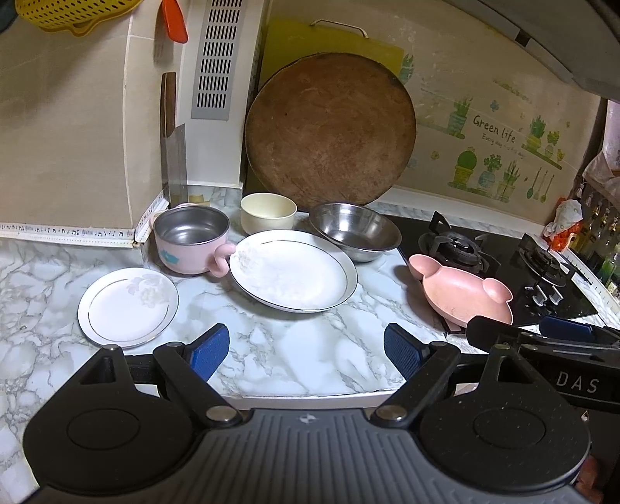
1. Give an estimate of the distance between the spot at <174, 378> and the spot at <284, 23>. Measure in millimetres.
704 millimetres.
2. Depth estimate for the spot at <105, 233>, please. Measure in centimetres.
38.3 centimetres.
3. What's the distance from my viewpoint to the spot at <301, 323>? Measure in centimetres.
40.7 centimetres.
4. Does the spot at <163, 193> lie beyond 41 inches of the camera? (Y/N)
N.
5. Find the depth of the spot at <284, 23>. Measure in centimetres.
49.5 centimetres.
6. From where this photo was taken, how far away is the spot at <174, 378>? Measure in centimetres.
7.4 centimetres.
